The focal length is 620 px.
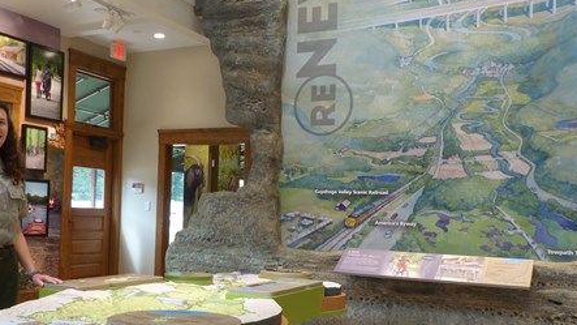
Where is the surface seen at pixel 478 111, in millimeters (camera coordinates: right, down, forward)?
(1680, -447, 5591)

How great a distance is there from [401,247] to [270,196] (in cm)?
139

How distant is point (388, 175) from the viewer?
5859 millimetres

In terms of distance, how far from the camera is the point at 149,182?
880cm

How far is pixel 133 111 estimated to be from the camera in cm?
906

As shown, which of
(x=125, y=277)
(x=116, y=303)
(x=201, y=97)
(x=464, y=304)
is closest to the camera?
(x=116, y=303)

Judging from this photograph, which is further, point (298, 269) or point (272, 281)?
point (298, 269)

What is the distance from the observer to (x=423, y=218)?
18.6 feet

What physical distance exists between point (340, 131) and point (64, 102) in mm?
3866

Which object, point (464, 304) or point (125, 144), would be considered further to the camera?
point (125, 144)

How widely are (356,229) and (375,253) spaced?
47 centimetres

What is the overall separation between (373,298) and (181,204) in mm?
5752

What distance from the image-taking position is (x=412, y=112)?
5.83m

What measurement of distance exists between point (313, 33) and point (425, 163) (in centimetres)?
177

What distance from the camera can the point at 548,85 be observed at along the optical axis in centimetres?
541

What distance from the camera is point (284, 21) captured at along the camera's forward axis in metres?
6.42

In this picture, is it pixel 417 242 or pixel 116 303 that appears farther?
pixel 417 242

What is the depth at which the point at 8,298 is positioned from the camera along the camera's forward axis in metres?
2.47

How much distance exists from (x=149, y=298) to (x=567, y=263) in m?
3.81

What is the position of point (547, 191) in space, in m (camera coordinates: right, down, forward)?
(2.16, 0.24, 5.28)

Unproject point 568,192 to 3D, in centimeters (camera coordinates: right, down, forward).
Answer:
(230, 25, 522)

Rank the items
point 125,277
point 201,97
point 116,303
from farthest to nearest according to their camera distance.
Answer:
point 201,97, point 125,277, point 116,303

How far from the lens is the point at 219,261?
608cm
